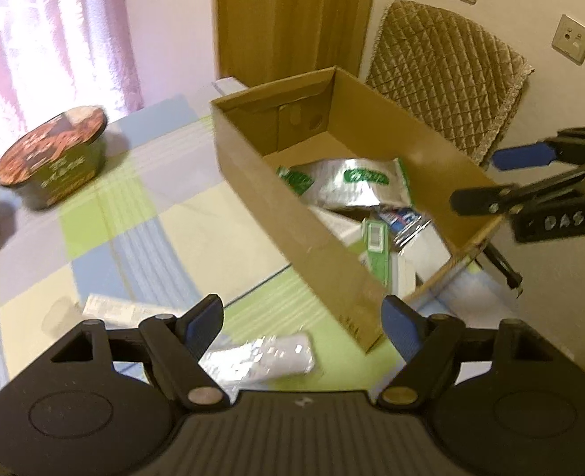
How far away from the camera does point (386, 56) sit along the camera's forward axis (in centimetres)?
77.6

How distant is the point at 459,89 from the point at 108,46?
1329 millimetres

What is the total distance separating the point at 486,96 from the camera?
0.61 metres

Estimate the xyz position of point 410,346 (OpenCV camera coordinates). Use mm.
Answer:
(40, 38, 106)

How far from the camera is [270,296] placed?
0.38m

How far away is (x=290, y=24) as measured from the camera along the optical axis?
0.68 m

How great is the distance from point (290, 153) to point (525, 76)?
539mm

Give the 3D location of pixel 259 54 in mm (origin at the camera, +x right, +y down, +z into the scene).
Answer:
(-80, -426, 687)

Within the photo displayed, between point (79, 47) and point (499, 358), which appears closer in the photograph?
point (499, 358)

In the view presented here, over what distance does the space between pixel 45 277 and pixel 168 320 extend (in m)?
0.40

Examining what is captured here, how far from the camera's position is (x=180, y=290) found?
37.7cm

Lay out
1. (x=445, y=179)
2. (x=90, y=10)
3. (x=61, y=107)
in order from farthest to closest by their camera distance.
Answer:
1. (x=61, y=107)
2. (x=90, y=10)
3. (x=445, y=179)

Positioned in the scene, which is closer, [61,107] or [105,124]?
[105,124]

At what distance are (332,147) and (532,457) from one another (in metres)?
0.54

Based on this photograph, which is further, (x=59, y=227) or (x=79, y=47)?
(x=79, y=47)

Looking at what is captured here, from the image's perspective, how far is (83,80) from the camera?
3.622 feet

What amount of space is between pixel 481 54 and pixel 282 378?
0.75 meters

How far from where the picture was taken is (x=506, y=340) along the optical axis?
7.4 centimetres

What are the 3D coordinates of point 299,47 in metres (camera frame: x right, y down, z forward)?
(0.014, -0.484, 0.747)

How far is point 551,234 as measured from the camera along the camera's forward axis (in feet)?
0.41

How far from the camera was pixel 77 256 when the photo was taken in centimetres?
38.8

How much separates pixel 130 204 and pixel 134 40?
1.04 metres

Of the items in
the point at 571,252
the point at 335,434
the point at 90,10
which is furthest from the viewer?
the point at 90,10
